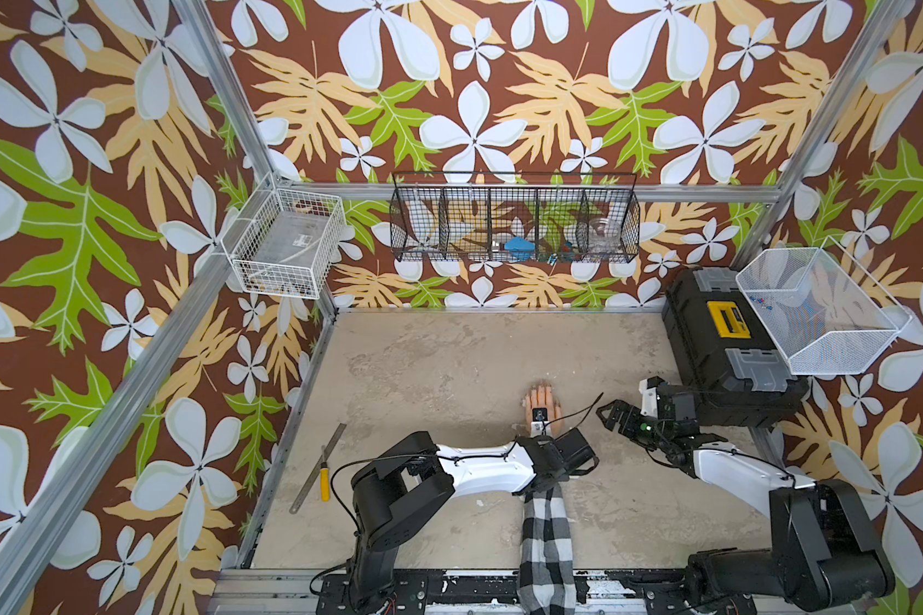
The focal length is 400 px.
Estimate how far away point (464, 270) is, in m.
1.16
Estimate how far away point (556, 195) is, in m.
0.94
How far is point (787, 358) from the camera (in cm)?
72.8
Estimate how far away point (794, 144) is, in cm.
88.3
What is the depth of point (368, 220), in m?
1.03
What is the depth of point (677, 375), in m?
1.08
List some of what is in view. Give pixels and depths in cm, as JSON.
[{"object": "white mesh basket", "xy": [821, 312], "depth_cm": 84.5}, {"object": "black yellow tool case", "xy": [732, 372], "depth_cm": 86.9}, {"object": "aluminium frame rail back", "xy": [364, 191], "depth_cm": 93.7}, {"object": "black wire basket with compartments", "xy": [474, 217], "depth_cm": 100.1}, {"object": "white wire basket", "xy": [284, 242], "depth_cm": 86.9}]
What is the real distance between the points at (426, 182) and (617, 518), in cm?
86.6
